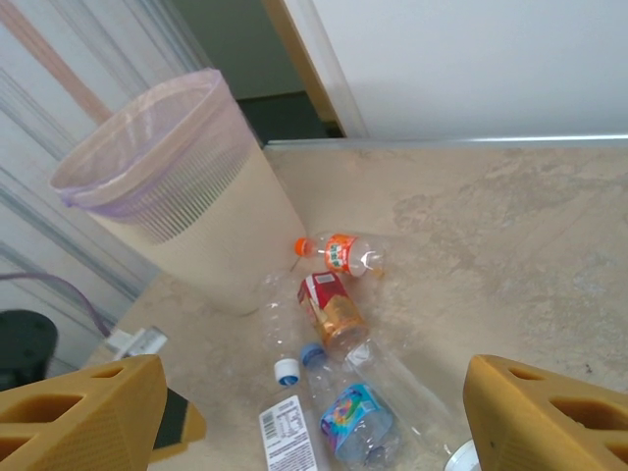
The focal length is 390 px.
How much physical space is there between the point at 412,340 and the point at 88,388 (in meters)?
0.441

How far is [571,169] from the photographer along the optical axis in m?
0.531

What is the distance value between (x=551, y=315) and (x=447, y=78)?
0.453 meters

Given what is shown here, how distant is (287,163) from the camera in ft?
2.914

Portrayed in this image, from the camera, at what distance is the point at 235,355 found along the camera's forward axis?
576 mm

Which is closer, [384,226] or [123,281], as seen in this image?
[384,226]

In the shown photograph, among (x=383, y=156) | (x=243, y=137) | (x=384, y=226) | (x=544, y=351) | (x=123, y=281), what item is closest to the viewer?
(x=544, y=351)

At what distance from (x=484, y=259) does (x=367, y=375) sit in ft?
0.692

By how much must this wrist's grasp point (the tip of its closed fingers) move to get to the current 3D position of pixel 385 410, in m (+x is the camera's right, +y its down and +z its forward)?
(0.073, 0.145, 0.293)

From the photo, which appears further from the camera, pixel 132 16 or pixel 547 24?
pixel 132 16

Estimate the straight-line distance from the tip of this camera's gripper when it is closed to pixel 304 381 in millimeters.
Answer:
414

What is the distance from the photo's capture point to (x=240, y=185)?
521 millimetres

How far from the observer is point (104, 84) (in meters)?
0.747

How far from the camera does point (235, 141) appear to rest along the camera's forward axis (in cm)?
50.3

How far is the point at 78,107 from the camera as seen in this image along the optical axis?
0.718 m

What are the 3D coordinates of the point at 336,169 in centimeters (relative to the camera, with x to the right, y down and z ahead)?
(4.9, -12.9, 78.5)

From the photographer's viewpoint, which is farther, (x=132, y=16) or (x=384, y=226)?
(x=132, y=16)

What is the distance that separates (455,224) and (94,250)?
2.256ft

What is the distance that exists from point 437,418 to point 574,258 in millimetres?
245

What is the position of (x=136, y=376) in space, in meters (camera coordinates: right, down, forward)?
(-0.037, 0.030, 0.081)

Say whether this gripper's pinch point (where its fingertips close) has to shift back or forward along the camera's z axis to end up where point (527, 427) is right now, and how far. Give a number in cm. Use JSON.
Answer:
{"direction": "back", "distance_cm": 2.6}

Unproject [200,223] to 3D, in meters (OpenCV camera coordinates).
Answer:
(-0.141, -0.013, 0.490)

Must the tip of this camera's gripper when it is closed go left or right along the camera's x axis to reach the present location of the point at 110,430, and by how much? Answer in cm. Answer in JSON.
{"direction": "left", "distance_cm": 3.8}

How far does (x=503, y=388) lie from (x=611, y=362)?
0.393 metres

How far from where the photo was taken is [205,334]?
635mm

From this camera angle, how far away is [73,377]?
78 mm

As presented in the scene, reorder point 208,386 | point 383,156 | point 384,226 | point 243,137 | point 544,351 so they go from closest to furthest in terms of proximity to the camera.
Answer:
point 544,351, point 243,137, point 208,386, point 384,226, point 383,156
